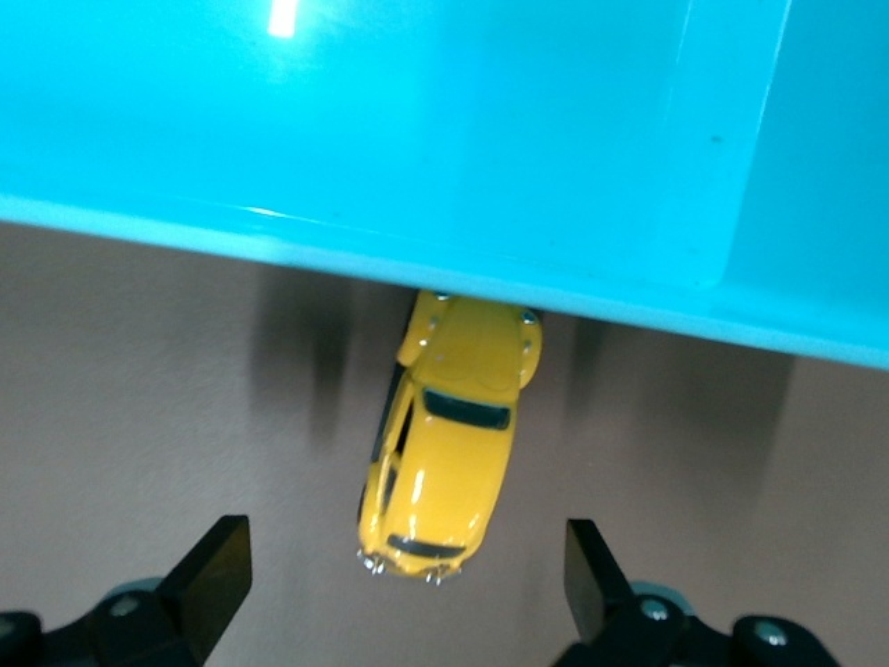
the yellow beetle car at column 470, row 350 approach-axis distance ahead of gripper - 2.0 cm
tip-to-turquoise bin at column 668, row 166 offset - right 9.7 cm, up 12.0 cm, forward 5.7 cm
Up/down to aim the gripper at the yellow beetle car (camera frame) - up
the yellow beetle car side relative to gripper (left/right) - right
